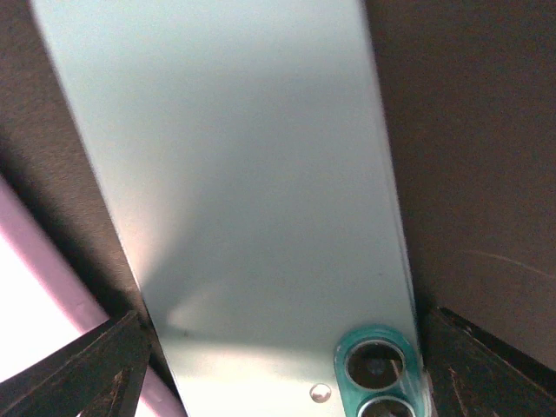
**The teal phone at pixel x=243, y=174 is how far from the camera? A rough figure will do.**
~8 centimetres

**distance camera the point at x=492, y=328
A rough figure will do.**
~10 centimetres

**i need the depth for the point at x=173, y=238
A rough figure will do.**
~8 centimetres

